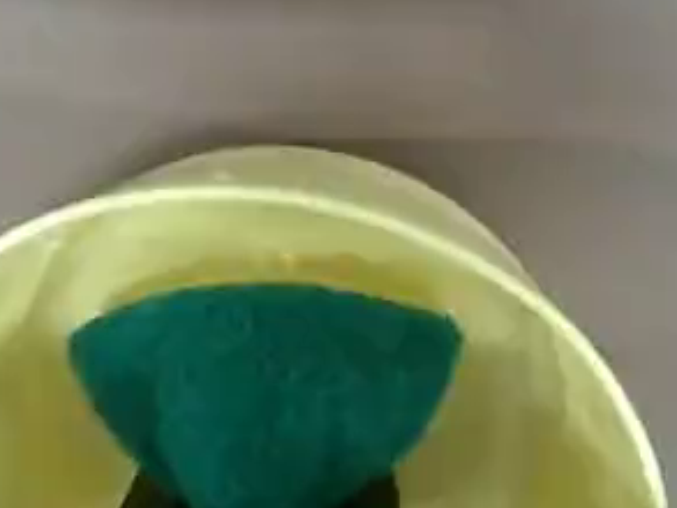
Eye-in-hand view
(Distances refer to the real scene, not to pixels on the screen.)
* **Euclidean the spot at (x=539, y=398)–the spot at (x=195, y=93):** 0.080 m.
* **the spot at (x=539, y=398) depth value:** 0.159 m.
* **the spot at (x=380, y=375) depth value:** 0.132 m.
